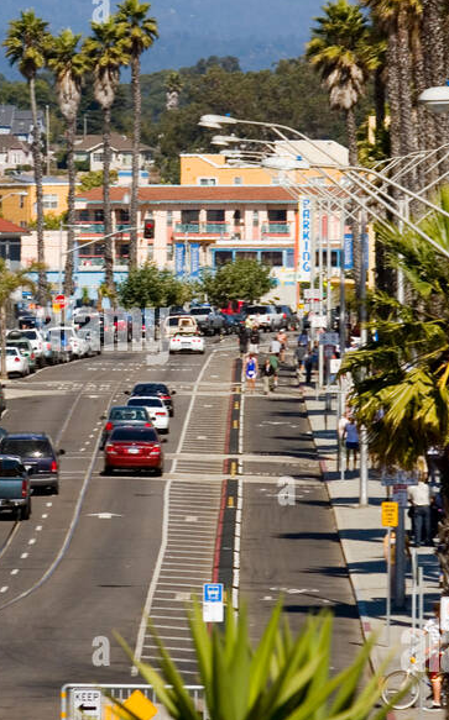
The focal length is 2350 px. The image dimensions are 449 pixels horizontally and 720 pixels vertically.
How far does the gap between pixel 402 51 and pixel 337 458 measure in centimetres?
1356

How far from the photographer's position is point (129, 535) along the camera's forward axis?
56.8 meters

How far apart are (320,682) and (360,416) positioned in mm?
22414

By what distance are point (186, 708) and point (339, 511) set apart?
5366 centimetres

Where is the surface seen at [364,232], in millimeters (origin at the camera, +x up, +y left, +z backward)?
(4124, -4519, -76643)

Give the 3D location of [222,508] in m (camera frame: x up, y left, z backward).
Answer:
(-3.95, 0.07, -62.69)

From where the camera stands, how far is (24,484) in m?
58.9

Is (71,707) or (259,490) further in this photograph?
(259,490)

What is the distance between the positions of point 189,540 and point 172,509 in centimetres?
630

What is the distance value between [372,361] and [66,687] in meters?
6.17

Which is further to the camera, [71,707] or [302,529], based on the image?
[302,529]

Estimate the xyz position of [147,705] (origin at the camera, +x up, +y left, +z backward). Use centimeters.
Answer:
(-446, 99, -3026)

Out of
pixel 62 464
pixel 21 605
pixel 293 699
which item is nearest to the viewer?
pixel 293 699

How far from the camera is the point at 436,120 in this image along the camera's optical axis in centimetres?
6995

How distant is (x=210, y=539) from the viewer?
184 ft

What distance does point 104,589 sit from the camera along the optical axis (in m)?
47.8

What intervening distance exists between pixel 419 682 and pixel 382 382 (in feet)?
13.6

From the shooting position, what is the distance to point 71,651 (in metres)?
39.8

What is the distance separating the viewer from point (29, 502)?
5975 centimetres

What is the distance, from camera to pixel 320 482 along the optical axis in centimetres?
7095

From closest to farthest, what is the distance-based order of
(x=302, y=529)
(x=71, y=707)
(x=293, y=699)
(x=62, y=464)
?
1. (x=293, y=699)
2. (x=71, y=707)
3. (x=302, y=529)
4. (x=62, y=464)

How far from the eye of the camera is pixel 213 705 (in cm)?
1024

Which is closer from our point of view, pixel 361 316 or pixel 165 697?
pixel 165 697
